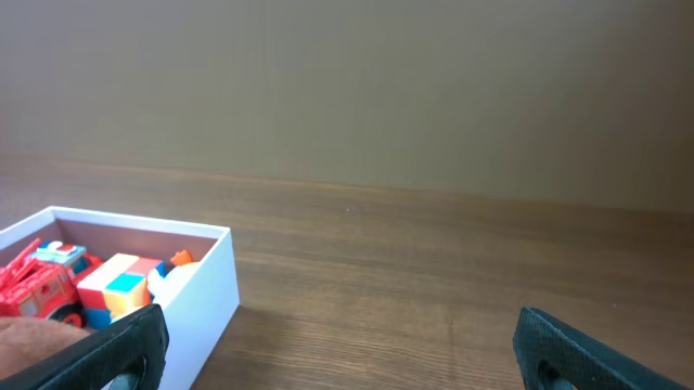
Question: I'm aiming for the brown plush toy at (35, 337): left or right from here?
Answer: left

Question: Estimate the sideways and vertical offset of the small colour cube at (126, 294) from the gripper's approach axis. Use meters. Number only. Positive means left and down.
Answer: (+0.184, +0.128)

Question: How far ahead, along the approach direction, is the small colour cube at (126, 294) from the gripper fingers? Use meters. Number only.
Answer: 0.160

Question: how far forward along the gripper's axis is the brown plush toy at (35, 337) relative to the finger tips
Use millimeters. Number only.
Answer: 86

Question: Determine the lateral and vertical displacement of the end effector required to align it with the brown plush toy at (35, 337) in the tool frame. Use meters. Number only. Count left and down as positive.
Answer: (+0.191, +0.099)

